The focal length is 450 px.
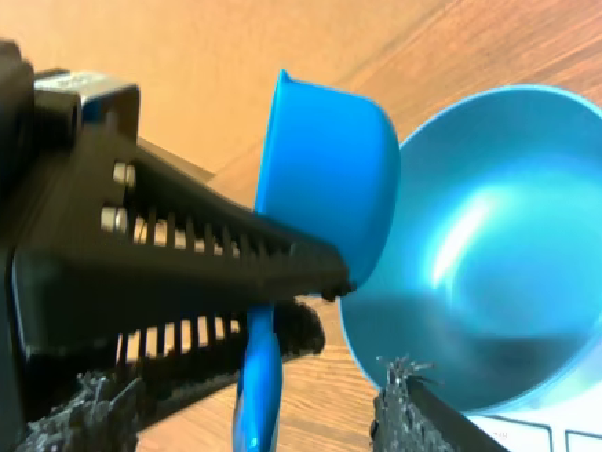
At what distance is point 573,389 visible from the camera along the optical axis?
0.191m

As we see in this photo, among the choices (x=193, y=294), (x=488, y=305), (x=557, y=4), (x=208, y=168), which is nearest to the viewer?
(x=193, y=294)

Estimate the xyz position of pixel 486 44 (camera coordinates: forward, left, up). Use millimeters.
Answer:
(412, -165, 162)

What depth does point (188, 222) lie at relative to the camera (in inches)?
4.37

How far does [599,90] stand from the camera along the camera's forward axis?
30.9 cm

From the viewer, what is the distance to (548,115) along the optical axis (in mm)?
220

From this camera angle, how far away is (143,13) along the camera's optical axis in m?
0.574

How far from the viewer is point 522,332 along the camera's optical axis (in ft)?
0.832

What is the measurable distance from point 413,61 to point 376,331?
1.109 ft

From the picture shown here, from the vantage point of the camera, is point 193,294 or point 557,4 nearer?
point 193,294

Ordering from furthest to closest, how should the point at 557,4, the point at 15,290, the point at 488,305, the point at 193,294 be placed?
the point at 557,4, the point at 488,305, the point at 193,294, the point at 15,290

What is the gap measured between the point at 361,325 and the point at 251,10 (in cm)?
43.5

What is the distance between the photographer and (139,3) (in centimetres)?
56.2

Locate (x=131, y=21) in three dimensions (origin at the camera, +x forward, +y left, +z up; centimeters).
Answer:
(59.0, 23.1, 27.9)

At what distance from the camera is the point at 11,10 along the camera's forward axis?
60.5cm

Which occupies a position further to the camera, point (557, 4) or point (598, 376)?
point (557, 4)

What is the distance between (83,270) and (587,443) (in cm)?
24.6

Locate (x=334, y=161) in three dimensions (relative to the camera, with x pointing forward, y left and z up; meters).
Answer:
(0.135, -0.010, 0.019)

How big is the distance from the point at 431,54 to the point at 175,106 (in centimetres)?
43.9

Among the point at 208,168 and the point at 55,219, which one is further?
the point at 208,168

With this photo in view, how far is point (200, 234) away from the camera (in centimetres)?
11.4

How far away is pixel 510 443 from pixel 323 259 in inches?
7.93

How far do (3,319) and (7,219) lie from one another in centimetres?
1.6
